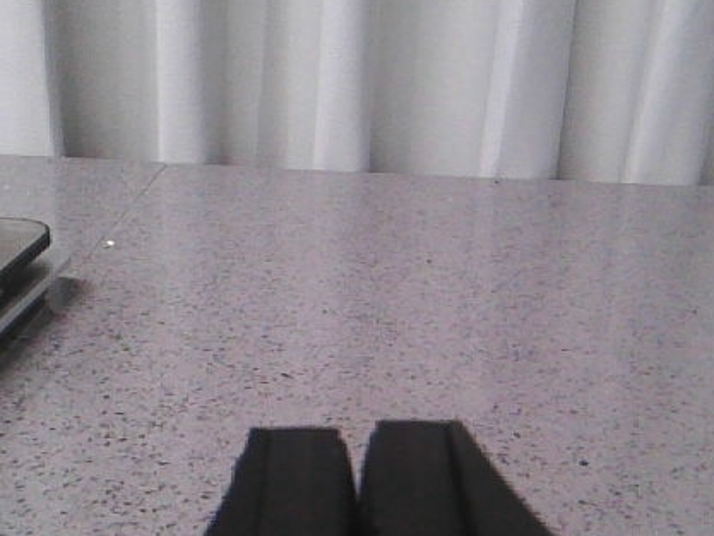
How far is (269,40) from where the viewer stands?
27.67 inches

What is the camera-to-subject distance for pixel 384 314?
1.416ft

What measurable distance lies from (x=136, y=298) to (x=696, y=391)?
0.271m

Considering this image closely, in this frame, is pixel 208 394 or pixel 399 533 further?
pixel 208 394

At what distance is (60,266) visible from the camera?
1.376 feet

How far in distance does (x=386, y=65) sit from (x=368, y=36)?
35 millimetres

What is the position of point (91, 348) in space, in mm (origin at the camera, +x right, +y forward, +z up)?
(-120, 379, -36)

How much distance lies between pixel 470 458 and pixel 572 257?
17.66 inches

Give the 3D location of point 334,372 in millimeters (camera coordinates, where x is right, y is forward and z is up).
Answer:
(-10, 371, -46)

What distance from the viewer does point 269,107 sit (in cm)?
72.3

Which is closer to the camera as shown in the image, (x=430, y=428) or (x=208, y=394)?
(x=430, y=428)

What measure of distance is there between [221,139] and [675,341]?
1.412 feet

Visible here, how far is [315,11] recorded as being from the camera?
0.682m

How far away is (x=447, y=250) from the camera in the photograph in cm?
52.9

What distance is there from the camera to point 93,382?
35.1 centimetres

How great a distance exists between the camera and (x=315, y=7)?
2.236ft

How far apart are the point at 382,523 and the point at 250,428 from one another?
241 millimetres

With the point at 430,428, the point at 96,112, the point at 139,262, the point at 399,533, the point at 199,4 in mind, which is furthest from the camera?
the point at 96,112

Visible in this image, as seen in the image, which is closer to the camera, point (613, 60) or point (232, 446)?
point (232, 446)

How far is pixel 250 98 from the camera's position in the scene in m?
0.717

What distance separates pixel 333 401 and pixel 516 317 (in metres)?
0.132

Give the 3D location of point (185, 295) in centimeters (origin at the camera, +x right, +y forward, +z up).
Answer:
(-9.0, 44.1, -1.4)

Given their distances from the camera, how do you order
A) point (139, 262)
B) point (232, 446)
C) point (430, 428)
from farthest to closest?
point (139, 262), point (232, 446), point (430, 428)
